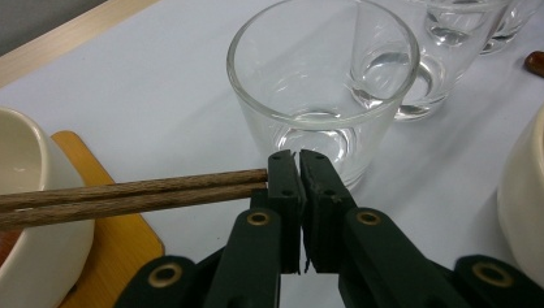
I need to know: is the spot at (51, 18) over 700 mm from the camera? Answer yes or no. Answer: Yes
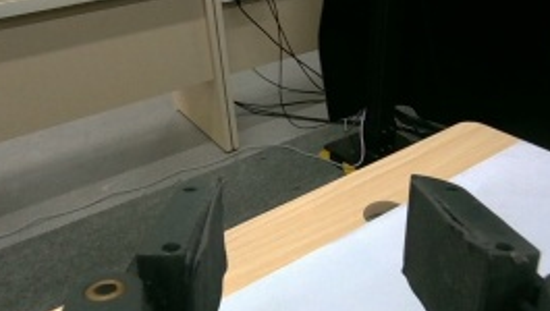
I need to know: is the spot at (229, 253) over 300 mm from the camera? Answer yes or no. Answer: Yes
